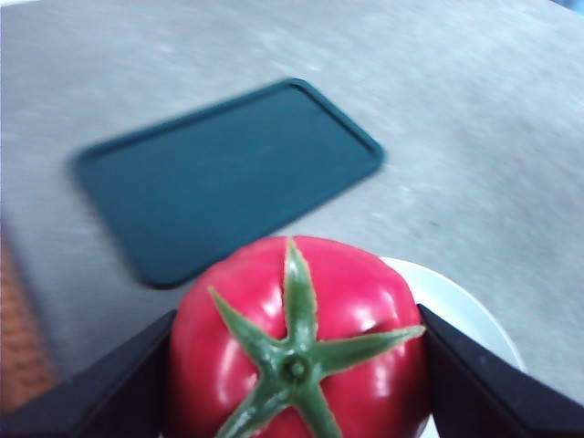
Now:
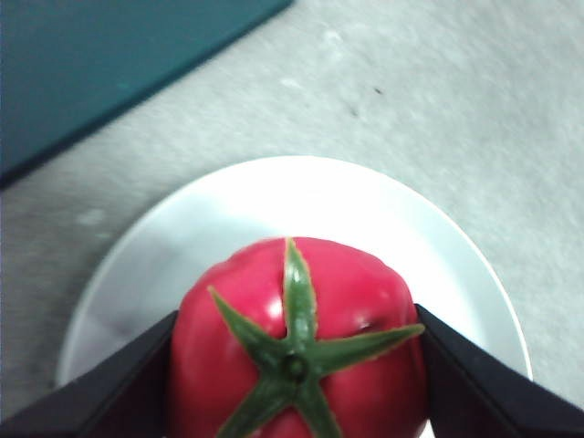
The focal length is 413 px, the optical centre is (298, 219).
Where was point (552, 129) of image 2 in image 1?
[557, 258]
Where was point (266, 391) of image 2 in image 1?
moved
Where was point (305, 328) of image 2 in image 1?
moved
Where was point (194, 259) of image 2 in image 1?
hidden
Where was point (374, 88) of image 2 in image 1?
[431, 222]
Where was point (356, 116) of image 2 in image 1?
[419, 238]
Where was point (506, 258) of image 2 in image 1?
[522, 339]
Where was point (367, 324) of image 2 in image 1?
moved
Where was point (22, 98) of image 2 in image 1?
[234, 214]
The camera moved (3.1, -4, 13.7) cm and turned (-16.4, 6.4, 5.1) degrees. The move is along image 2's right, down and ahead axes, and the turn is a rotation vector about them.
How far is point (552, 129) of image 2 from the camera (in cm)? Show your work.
Match in image 1: (557, 258)
Lens distortion: small
Without the rotation = (557, 258) rotated by (16.4, -6.4, -5.1) degrees = (498, 119)
Disparity in x = 498 - 552 = -54 px
Pixels from centre = 498 - 298 = 200 px
Depth = (focal length · move right - pixels from centre · move ahead) / disparity = (413 · 3.1 - 200 · 13.7) / (-54) = (1280.3 - 2740) / (-54) = -1459.7 / (-54) = 27.0 cm
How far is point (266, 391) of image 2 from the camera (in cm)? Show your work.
Match in image 1: it moved, so can't triangulate
Estimated depth ≈ 9.4 cm
